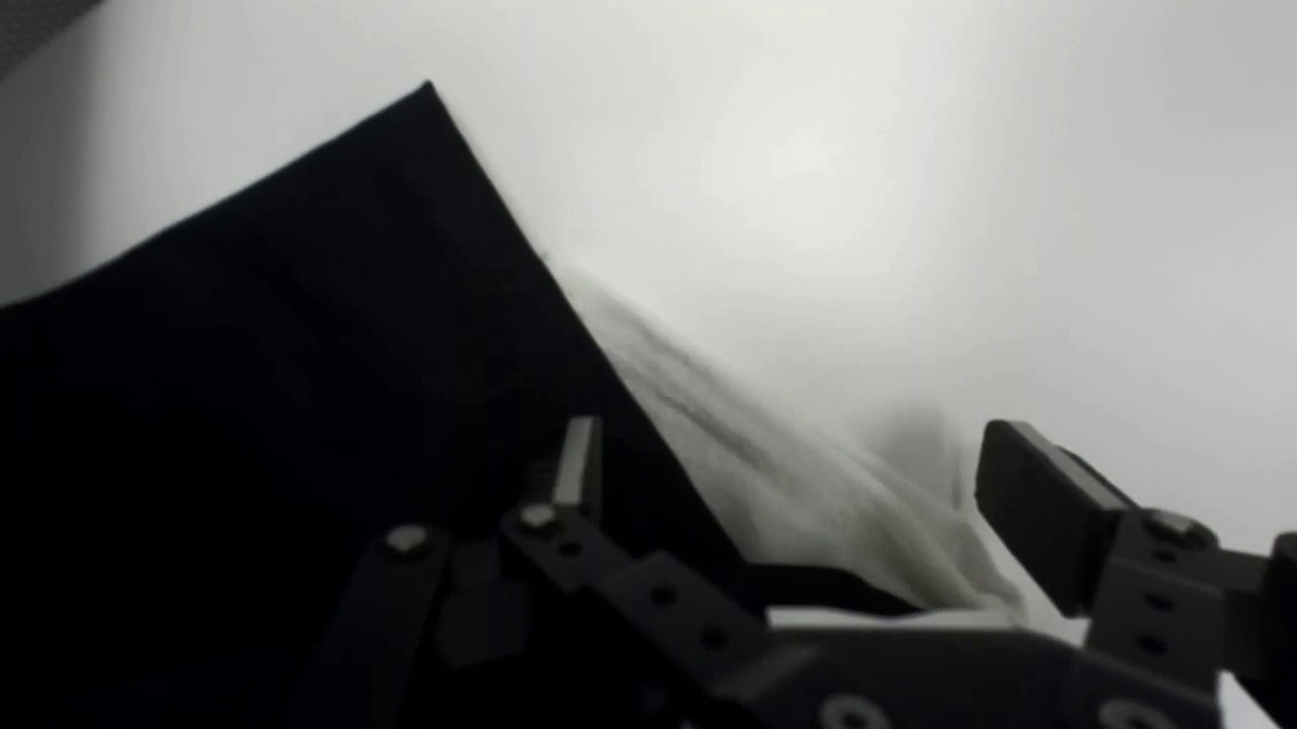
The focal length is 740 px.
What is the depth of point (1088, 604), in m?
0.13
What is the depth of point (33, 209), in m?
0.23
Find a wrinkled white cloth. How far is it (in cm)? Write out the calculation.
Position in the image: (813, 504)
Edge pixels: (728, 533), (795, 419)
Size in the image = √((795 - 728)² + (533 - 419)²) = 132 px
Real size ≈ 3.3 cm
Distance from the camera = focal length · real size / size in the image = 740 · 3.3 / 132 = 18.5 cm
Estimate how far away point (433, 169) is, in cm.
19.7
